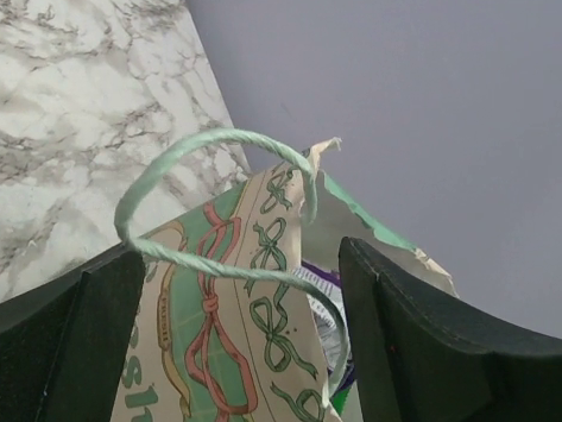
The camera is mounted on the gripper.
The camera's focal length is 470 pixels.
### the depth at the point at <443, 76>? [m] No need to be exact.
0.62

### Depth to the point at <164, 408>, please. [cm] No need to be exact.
19

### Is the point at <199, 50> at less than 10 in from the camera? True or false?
false

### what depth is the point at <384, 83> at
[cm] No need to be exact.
65

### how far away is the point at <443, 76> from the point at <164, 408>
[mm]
570

